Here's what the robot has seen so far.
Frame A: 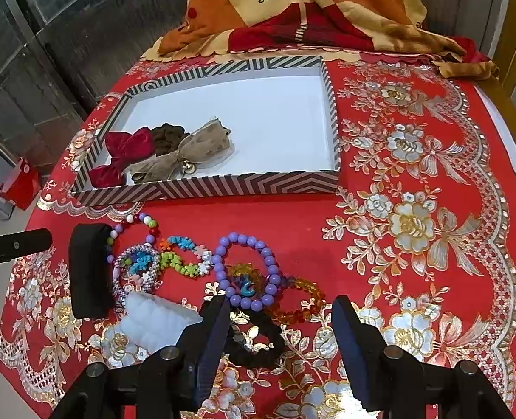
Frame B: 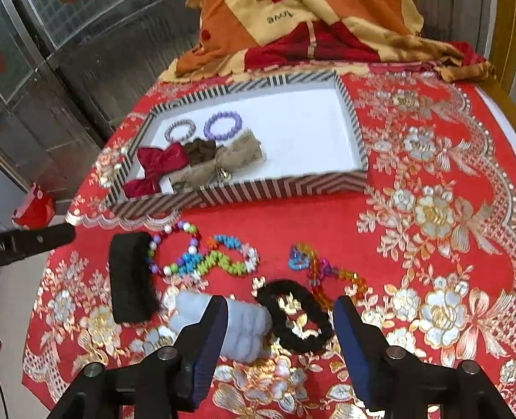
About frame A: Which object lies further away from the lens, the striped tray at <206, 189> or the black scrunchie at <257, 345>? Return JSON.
{"estimate": "striped tray"}
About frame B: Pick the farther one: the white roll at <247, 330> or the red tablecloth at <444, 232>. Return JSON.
{"estimate": "red tablecloth"}
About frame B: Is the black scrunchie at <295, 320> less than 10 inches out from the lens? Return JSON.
{"estimate": true}
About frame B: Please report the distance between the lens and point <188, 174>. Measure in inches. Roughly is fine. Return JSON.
{"estimate_in": 11}
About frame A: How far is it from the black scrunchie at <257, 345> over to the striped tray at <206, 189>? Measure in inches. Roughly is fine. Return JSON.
{"estimate_in": 6}
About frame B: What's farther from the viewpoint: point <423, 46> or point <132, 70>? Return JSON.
{"estimate": "point <132, 70>"}
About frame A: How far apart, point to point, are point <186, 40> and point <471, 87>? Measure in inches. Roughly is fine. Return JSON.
{"estimate_in": 23}
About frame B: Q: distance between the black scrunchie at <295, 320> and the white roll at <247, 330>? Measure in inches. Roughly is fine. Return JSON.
{"estimate_in": 2}
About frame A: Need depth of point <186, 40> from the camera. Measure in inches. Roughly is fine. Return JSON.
{"estimate_in": 19}
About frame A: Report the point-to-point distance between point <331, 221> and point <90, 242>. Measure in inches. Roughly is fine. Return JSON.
{"estimate_in": 10}
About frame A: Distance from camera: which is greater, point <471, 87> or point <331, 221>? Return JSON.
{"estimate": "point <471, 87>"}
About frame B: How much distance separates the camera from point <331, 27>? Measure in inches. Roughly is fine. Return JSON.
{"estimate_in": 18}
